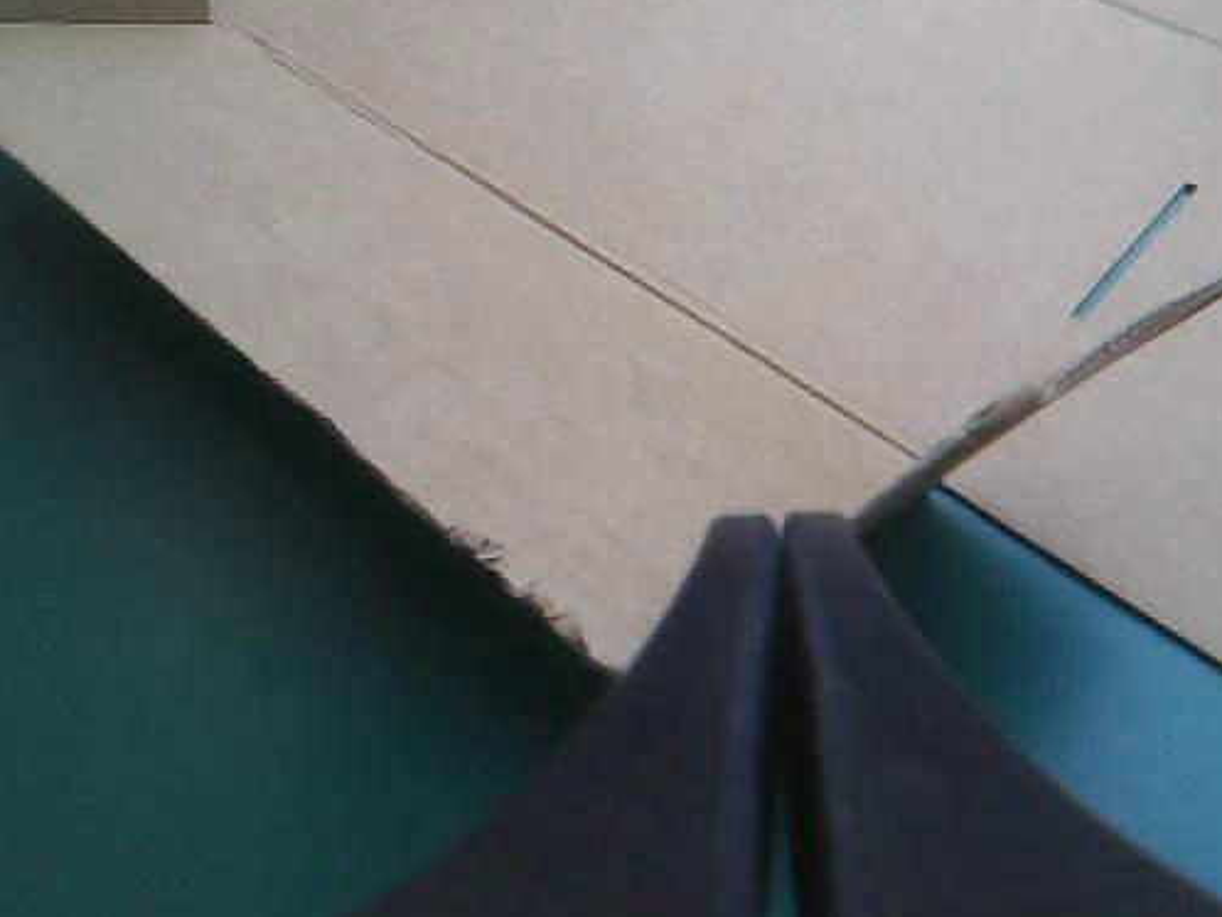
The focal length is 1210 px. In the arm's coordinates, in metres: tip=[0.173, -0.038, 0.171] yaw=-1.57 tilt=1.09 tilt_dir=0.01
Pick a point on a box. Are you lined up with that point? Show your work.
Box: at (810, 97)
Spot straight below the gripper: below the picture
Error right in the picture ~ 0.010 m
Error up in the picture ~ 0.235 m
Picture right, in the arm's axes = (cos(yaw), sin(yaw)) = (cos(-1.57), sin(-1.57)) = (0.001, -1.000)
Picture up, in the arm's axes = (-sin(yaw), cos(yaw)) = (1.000, 0.001)
Move = error right * picture right + error up * picture up = 0.010 * (0.001, -1.000) + 0.235 * (1.000, 0.001) = (0.235, -0.010) m
New position = tip + move = (0.173, -0.038) + (0.235, -0.010) = (0.408, -0.048) m
Length of the move = sqrt(0.235**2 + (-0.010)**2) = 0.235 m
Lined up (within 0.02 m)? 0.235 >= 0.02, so no
